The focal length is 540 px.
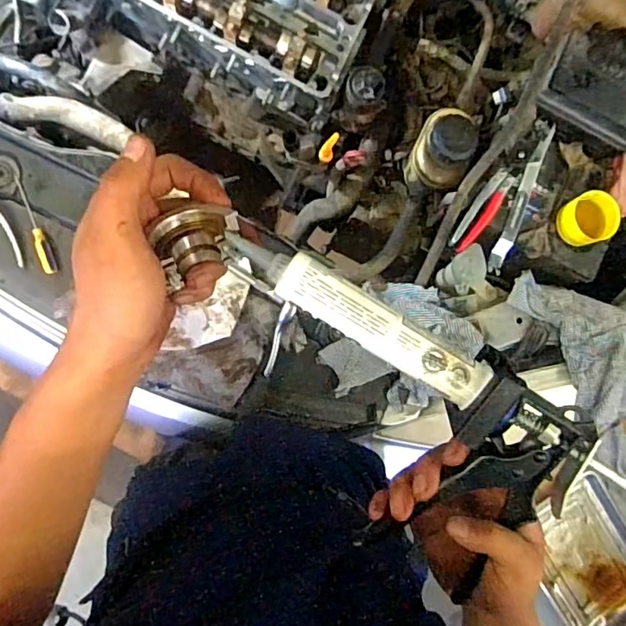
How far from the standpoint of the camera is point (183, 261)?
1.141ft

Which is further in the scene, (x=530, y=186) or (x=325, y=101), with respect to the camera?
(x=325, y=101)

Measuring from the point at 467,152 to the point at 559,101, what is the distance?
5.80 inches

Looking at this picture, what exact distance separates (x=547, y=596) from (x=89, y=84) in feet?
5.619

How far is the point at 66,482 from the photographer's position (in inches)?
14.12

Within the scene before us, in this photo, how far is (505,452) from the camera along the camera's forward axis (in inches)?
13.95

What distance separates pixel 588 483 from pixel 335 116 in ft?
4.317

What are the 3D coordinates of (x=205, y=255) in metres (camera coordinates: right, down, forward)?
(-0.067, -0.036, 0.350)

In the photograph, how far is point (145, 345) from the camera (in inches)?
13.04

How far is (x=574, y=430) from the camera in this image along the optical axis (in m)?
0.342

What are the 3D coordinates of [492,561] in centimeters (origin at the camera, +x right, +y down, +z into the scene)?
(12.6, 17.3, 36.4)

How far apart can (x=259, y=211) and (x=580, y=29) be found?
769 millimetres

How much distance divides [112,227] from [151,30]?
2.588ft

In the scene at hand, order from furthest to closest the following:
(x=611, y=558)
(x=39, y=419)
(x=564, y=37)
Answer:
(x=611, y=558) > (x=564, y=37) > (x=39, y=419)

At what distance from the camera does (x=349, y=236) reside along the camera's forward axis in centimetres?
116.7

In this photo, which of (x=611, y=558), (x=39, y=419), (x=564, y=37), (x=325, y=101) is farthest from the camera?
(x=611, y=558)

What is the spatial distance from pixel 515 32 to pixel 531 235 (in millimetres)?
472

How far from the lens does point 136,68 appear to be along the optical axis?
983 millimetres

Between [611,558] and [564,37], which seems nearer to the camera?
[564,37]

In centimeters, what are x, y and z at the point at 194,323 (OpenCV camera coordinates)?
(-15.5, 1.6, 73.0)

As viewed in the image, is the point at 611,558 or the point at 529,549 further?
the point at 611,558

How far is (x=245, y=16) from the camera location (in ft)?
2.599

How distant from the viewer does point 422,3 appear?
0.971 m
